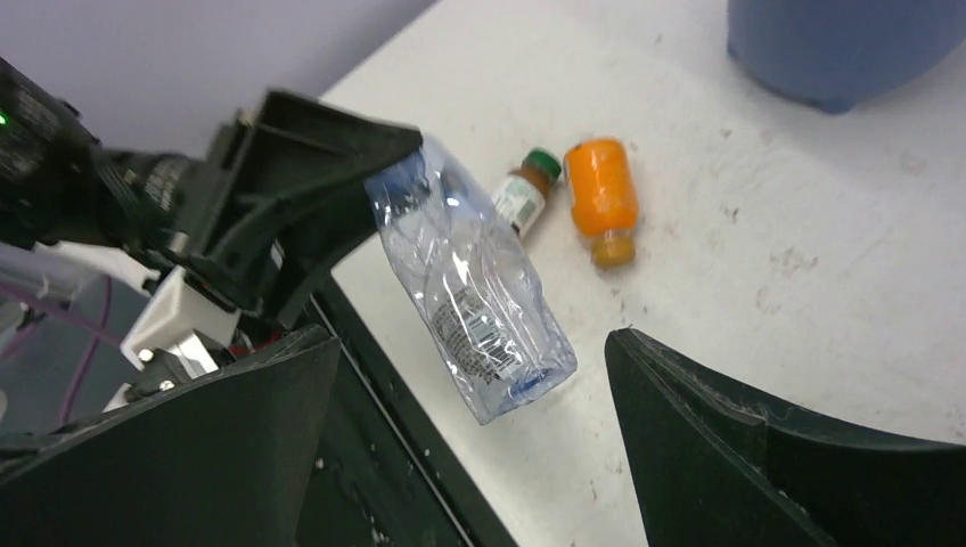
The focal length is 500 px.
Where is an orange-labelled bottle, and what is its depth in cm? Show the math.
Position in the image: (605, 211)
Endpoints: (591, 140), (616, 265)
Size in pixels = √((616 - 591)² + (265 - 140)²) = 127 px
Real size ≈ 12.1 cm
Distance = focal length × real size / size in pixels = 500 × 12.1 / 127 = 47.6 cm
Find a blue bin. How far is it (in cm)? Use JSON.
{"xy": [829, 51], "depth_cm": 41.7}
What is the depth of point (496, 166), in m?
0.574
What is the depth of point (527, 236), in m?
0.527
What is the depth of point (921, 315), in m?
0.399
